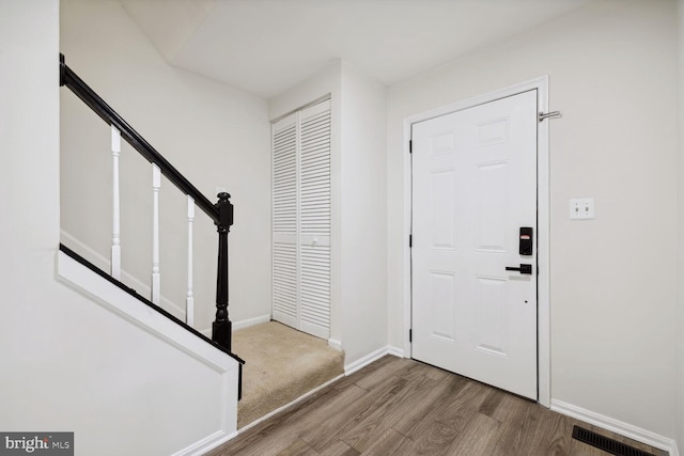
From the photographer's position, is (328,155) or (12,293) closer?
(12,293)

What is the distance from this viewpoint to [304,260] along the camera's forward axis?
2689 millimetres

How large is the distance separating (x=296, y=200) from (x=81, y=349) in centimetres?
186

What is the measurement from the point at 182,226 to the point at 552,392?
2.95 meters

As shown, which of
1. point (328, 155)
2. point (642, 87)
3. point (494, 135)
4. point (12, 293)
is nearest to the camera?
point (12, 293)

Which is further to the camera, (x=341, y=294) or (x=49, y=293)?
(x=341, y=294)

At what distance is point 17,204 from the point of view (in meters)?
1.08

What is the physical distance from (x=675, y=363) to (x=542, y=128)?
4.74 ft

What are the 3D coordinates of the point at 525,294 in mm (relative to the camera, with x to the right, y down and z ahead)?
(1220, 441, 1951)

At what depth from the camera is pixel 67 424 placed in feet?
3.83

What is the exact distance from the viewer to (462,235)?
2240 mm

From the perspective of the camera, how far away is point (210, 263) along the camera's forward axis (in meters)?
2.65

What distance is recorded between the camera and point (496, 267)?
208 cm

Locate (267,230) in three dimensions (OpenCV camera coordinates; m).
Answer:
(-0.78, 0.02, 3.06)

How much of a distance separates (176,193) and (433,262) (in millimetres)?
2200

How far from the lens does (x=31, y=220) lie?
1.10m

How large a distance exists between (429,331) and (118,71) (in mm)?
3118

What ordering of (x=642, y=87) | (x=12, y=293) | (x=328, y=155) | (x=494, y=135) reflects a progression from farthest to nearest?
(x=328, y=155)
(x=494, y=135)
(x=642, y=87)
(x=12, y=293)

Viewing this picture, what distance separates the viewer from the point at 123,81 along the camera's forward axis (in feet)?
7.13

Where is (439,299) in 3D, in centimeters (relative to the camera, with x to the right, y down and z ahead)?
(79, 58, 238)

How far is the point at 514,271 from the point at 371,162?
1.38 meters

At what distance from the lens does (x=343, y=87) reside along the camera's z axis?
231cm
